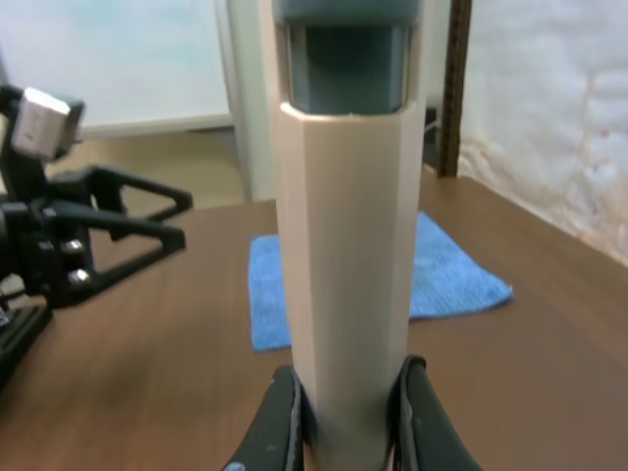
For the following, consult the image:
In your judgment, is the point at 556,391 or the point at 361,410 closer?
the point at 361,410

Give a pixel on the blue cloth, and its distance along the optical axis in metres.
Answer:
(446, 283), 0.536 metres

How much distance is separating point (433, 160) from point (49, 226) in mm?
967

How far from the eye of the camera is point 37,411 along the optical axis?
1.352ft

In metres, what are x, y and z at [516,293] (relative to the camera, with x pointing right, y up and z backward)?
(0.245, -0.070, -0.500)

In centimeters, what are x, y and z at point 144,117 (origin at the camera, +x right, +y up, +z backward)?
(-52.1, 36.7, -137.1)

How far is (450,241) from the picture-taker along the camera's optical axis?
2.098 feet

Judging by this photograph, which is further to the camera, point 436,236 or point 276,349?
point 436,236

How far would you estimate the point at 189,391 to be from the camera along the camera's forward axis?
1.349 feet

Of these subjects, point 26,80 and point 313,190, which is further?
point 26,80

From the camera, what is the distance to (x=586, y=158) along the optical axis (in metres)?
0.58

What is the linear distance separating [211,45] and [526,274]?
1165mm

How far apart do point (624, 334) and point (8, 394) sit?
2.027 feet

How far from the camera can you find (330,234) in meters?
0.07

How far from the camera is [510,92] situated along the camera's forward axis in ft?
2.44

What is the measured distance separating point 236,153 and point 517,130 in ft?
3.24

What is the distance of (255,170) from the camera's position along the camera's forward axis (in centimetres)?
153.9

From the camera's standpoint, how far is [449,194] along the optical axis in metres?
0.84
